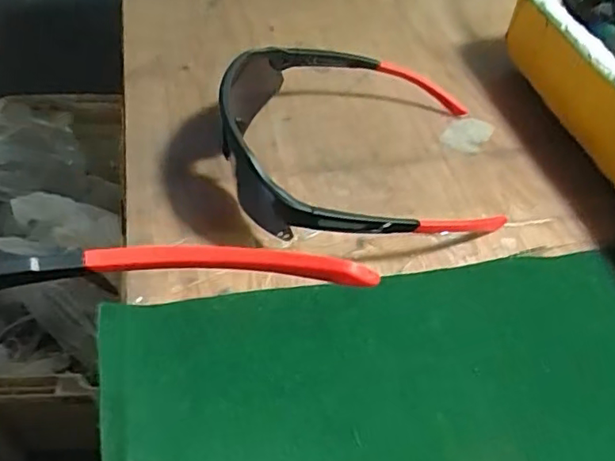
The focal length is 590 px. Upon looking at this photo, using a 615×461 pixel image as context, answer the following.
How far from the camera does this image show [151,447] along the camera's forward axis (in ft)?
0.86

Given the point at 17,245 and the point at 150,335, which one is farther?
the point at 17,245

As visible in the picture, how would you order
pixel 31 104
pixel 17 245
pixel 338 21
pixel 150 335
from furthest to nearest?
pixel 31 104 → pixel 17 245 → pixel 338 21 → pixel 150 335

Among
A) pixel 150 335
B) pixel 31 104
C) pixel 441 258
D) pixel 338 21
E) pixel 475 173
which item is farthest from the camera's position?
pixel 31 104

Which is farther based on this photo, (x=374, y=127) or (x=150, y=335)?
(x=374, y=127)

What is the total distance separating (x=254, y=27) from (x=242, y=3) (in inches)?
1.40

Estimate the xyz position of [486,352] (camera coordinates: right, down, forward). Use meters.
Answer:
(0.092, 0.063, 0.303)

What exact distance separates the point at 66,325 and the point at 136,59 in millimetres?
543

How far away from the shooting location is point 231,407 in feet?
0.91

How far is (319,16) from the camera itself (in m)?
0.52

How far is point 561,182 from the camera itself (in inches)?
15.05

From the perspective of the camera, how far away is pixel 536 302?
0.33 metres

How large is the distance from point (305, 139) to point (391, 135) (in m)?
0.06

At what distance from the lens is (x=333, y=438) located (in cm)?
27.0

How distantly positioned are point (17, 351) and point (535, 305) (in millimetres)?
776

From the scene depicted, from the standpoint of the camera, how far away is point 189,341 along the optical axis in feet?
0.96

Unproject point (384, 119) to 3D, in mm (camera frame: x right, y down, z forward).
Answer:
(55, -80, 421)

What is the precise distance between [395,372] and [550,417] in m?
0.08

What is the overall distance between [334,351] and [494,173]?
0.581ft

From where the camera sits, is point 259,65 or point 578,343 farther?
point 259,65

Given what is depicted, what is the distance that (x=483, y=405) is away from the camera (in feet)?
0.94

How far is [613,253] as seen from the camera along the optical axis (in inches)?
13.68

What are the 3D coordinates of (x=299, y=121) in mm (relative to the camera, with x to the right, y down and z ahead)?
(-6, -77, 415)
